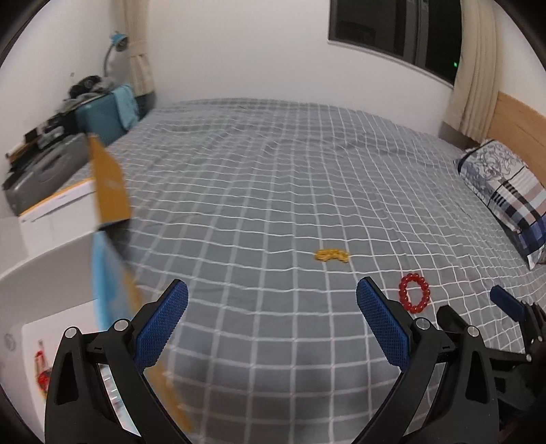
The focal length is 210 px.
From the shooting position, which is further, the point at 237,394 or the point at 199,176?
the point at 199,176

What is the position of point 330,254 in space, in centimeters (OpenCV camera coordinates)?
(9.8, 5.1, 33.8)

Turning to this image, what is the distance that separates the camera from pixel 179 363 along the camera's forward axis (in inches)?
7.64

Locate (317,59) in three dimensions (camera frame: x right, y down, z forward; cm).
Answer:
(22.7, -81.1, 78.3)

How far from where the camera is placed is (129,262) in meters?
0.291

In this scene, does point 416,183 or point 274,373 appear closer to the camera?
point 274,373

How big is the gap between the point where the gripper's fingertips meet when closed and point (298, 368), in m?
0.160

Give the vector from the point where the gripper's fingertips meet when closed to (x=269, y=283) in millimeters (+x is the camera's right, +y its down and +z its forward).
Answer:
(-2, 50, 165)

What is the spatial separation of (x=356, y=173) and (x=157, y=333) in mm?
637

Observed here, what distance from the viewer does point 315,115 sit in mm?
855

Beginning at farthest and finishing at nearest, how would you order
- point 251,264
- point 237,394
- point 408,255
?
point 408,255 → point 251,264 → point 237,394

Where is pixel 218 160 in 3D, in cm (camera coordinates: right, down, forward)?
(-15.8, -18.9, 58.9)

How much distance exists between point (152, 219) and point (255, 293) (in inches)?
10.36

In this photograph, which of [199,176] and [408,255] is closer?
[408,255]

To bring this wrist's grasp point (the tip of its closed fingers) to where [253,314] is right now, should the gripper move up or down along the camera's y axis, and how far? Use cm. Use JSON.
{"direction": "down", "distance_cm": 8.4}

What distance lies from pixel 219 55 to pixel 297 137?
65.1cm

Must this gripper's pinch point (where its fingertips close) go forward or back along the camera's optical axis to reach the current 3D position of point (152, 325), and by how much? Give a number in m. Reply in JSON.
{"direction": "back", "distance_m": 0.064}

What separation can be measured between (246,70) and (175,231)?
3.070ft

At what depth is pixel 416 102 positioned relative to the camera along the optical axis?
2.688 ft

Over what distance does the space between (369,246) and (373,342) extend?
181 mm

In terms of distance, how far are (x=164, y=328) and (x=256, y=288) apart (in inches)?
8.53

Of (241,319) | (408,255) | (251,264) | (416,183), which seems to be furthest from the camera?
(416,183)

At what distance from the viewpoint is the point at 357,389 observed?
0.592 feet

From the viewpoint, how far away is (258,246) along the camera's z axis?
345 millimetres

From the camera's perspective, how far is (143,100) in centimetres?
90.1

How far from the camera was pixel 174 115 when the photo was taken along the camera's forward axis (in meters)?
0.846

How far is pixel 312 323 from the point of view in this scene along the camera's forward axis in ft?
0.818
